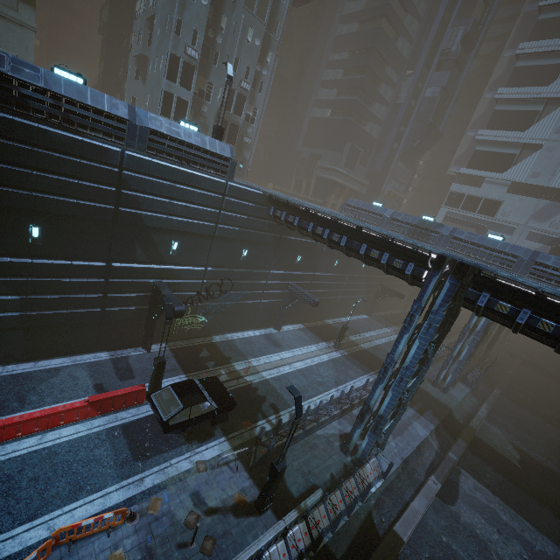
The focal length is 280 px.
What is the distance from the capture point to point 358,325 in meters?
34.9

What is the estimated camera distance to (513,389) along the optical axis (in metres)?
34.0

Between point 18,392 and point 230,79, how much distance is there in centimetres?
2120

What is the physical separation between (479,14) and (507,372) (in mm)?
53208

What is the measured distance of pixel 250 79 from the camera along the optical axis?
29.9 meters

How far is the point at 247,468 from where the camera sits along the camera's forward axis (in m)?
13.3

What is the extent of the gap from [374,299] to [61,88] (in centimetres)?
3669

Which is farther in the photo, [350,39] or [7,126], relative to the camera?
[350,39]

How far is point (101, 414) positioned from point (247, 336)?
490 inches

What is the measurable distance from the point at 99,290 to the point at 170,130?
9.63 meters

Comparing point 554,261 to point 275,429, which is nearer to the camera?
point 275,429

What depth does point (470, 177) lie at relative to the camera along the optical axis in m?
47.0

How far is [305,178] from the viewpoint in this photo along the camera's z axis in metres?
47.7

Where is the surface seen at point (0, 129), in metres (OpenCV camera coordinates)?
(-10.88, -5.84, 10.90)

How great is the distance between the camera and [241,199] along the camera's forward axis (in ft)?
62.7

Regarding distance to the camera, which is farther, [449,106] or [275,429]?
[449,106]

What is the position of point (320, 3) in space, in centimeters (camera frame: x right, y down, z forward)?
(630, -4273, 4334)

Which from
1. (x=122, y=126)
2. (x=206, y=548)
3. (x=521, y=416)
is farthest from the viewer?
(x=521, y=416)

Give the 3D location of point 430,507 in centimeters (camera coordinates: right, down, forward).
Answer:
(836, 1265, 1560)

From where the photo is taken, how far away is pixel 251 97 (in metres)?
32.3

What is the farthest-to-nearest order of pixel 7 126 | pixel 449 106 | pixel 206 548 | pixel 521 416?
1. pixel 449 106
2. pixel 521 416
3. pixel 7 126
4. pixel 206 548

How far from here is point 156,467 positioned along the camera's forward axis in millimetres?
12055

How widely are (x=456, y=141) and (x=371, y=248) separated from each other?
62336 mm
